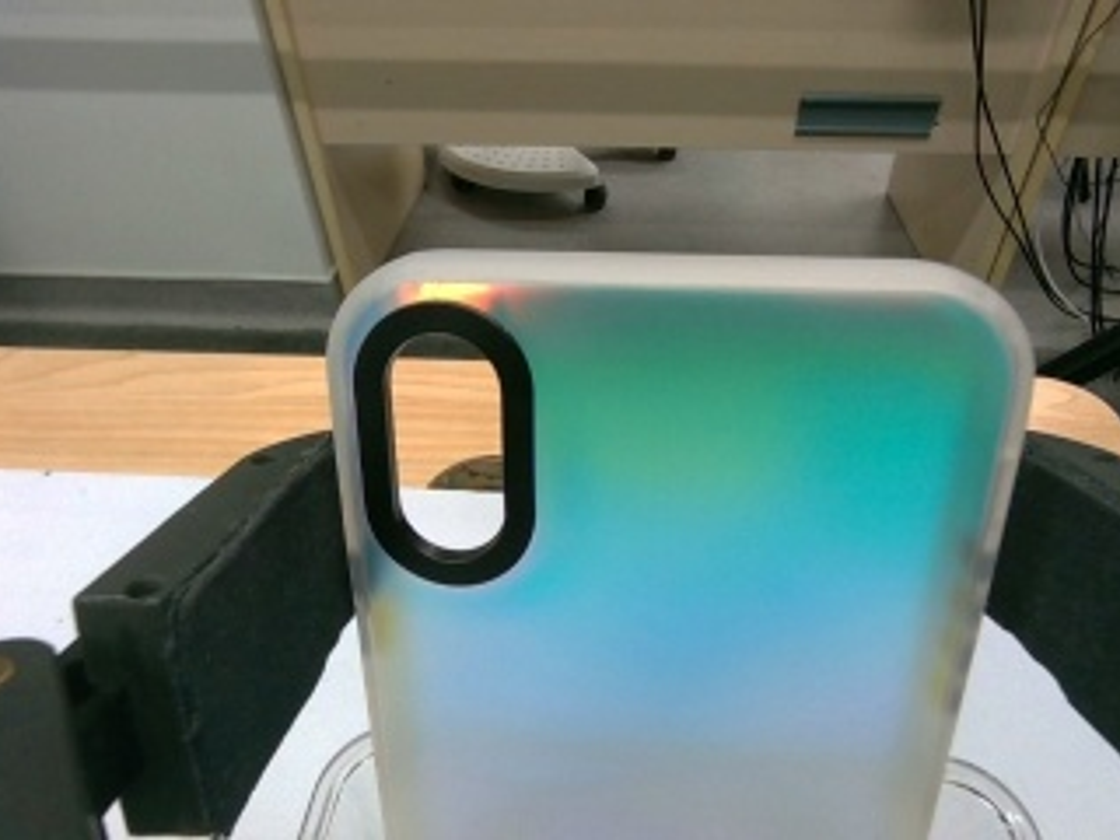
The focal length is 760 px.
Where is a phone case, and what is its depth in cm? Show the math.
Position in the image: (670, 670)
Endpoints: (351, 546), (995, 546)
Span in the image = 995 - 351 = 644 px
Actual span ≈ 6.3 cm
Distance = focal length · actual span / span in the image = 760 · 6.3 / 644 = 7.4 cm
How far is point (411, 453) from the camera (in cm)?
28.9
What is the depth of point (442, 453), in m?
0.287
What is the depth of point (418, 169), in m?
1.823
